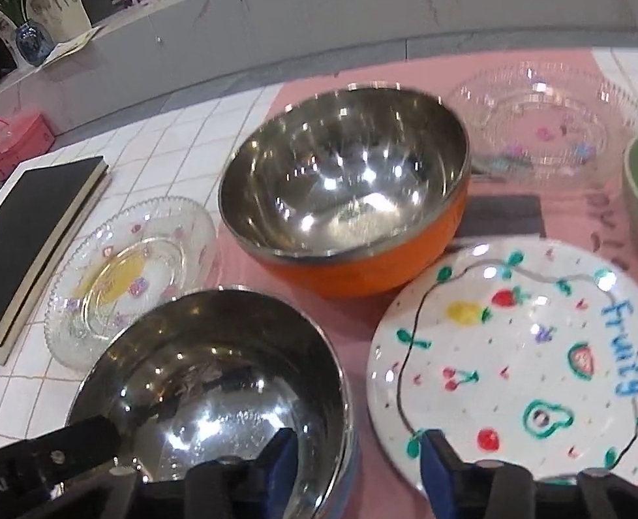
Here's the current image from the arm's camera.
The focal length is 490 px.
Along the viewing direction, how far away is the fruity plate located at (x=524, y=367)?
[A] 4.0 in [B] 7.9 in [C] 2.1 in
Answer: [B] 7.9 in
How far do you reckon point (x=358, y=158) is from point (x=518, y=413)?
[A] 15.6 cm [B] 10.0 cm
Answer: [A] 15.6 cm
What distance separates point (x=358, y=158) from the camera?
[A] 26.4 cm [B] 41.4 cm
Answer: [A] 26.4 cm
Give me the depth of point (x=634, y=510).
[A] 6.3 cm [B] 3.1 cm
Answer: [A] 6.3 cm
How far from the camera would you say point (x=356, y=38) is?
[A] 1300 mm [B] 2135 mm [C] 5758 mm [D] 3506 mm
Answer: [A] 1300 mm
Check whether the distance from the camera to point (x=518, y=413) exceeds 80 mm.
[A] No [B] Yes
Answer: [B] Yes
